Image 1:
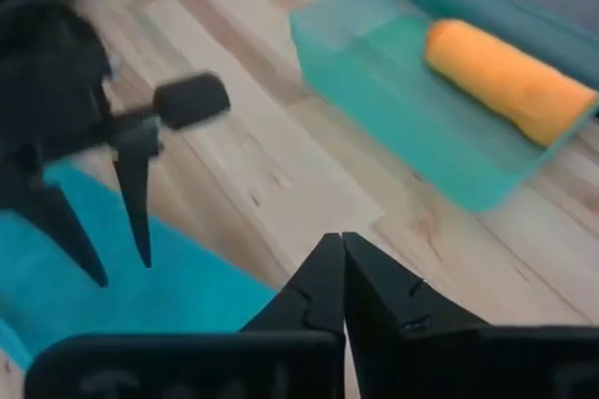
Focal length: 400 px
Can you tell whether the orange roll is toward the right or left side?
right
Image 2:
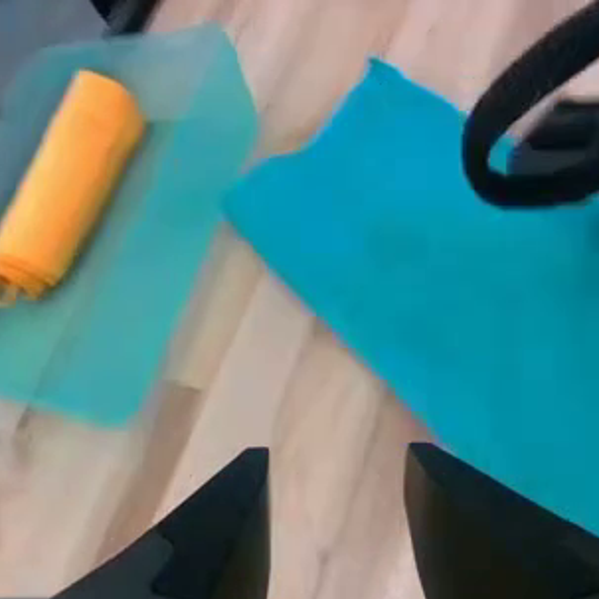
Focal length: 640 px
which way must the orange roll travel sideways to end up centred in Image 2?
right
